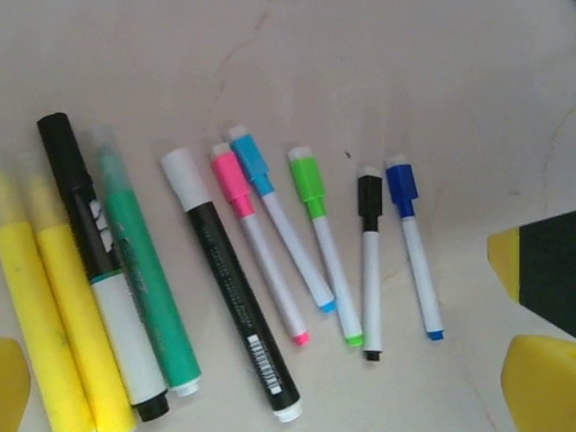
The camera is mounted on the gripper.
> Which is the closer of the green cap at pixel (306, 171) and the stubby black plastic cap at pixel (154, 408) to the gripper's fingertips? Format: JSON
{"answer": "stubby black plastic cap"}
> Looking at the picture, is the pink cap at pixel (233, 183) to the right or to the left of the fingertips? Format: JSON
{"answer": "left"}
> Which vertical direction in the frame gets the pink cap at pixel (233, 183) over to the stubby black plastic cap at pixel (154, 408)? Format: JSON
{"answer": "down"}
